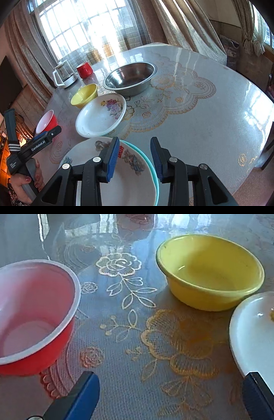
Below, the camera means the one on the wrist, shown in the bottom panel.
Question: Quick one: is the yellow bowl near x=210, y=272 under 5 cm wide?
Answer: no

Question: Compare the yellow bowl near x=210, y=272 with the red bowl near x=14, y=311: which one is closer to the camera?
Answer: the red bowl

